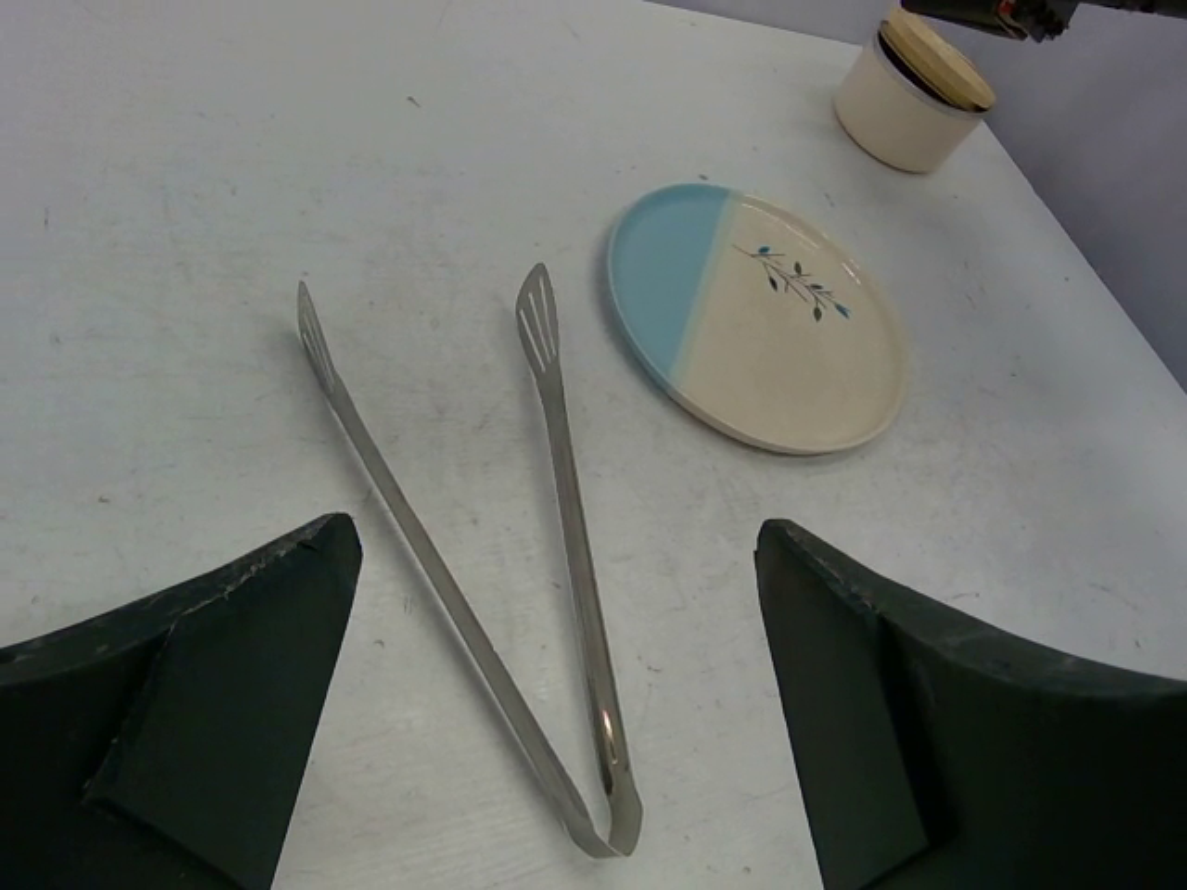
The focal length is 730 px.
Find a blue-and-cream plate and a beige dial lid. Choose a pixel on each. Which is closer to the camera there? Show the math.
Blue-and-cream plate: at (763, 314), depth ≈ 45.7 cm
Beige dial lid: at (943, 62), depth ≈ 57.3 cm
Comparison: 45.7 < 57.3
Answer: blue-and-cream plate
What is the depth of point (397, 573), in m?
0.31
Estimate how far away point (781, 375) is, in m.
0.44
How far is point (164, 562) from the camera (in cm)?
28.2
